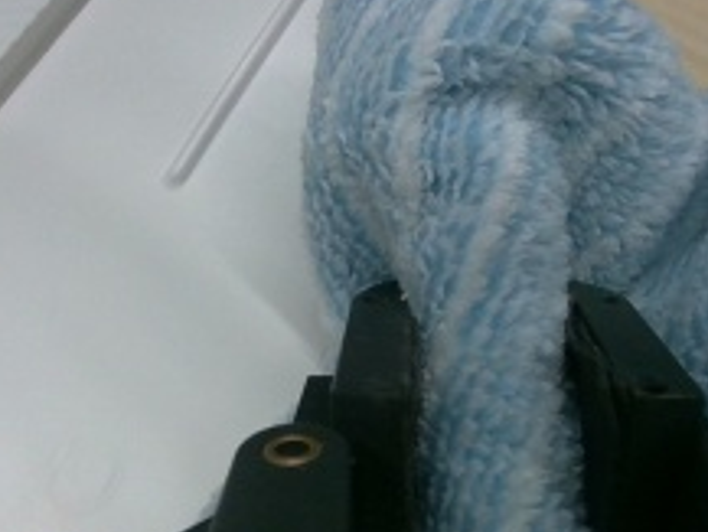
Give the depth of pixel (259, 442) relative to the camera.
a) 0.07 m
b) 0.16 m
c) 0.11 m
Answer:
a
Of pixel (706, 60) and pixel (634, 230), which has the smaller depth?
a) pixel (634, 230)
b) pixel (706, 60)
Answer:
a
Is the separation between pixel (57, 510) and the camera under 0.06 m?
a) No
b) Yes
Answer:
a
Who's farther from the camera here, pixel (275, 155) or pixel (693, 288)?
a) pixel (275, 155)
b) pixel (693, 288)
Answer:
a
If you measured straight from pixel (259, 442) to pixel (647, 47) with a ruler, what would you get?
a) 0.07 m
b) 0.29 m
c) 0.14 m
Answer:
a
